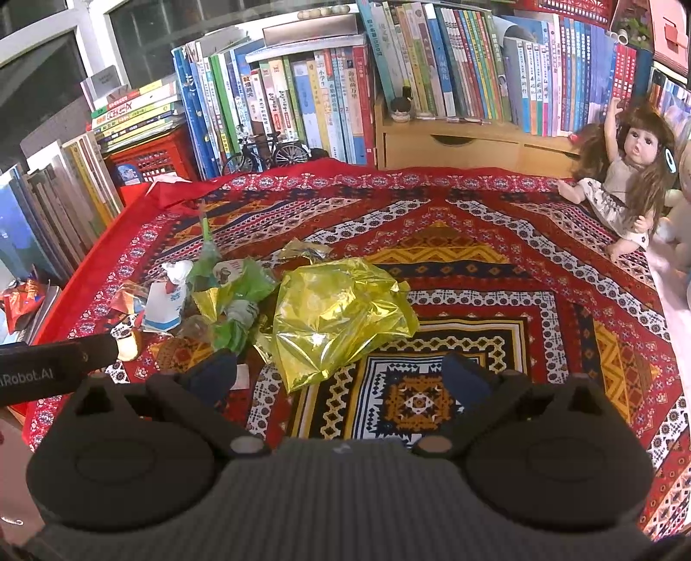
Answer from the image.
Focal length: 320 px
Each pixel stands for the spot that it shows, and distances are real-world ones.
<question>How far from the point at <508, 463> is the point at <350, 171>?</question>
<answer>56.1 cm</answer>
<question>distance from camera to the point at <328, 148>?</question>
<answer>58.4 cm</answer>
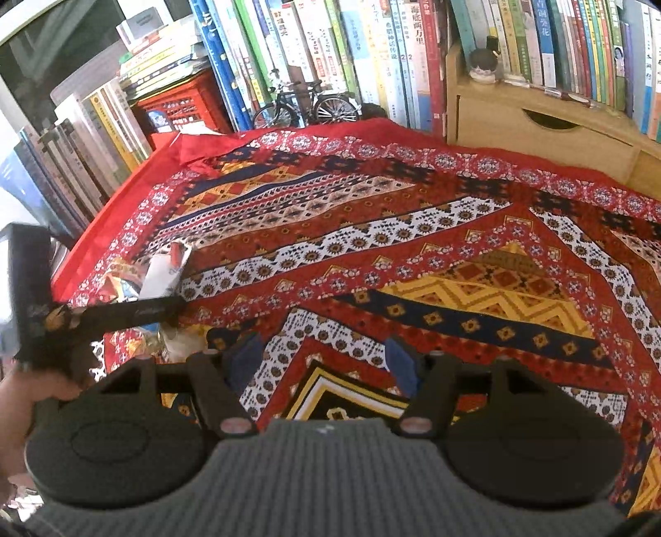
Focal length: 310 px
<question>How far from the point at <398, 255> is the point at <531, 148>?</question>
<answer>22.4 cm</answer>
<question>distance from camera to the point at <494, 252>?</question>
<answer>25.9 cm</answer>
